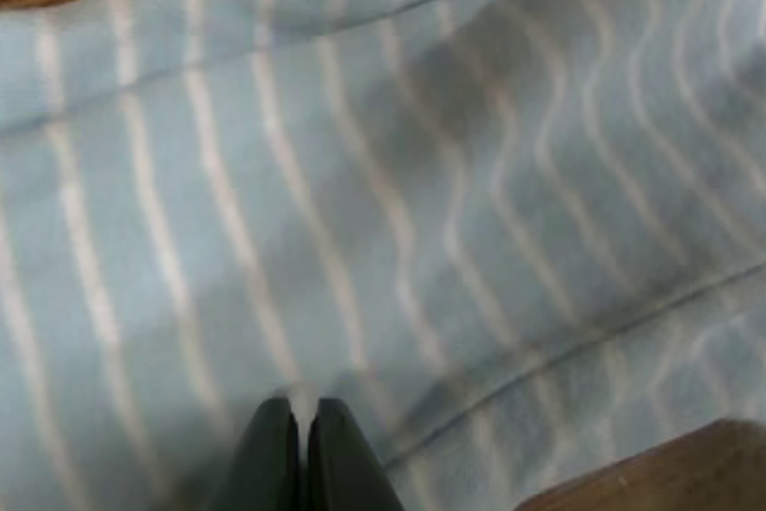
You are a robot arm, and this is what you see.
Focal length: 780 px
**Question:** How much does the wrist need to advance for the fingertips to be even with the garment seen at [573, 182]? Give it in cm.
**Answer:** 5 cm

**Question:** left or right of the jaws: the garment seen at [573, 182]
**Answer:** Right

